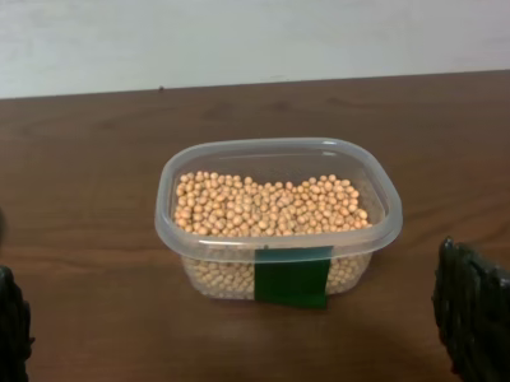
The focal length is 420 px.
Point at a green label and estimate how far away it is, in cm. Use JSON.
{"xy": [291, 282], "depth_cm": 26.5}
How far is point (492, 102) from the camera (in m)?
0.54
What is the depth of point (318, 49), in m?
0.59
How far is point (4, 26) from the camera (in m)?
0.56
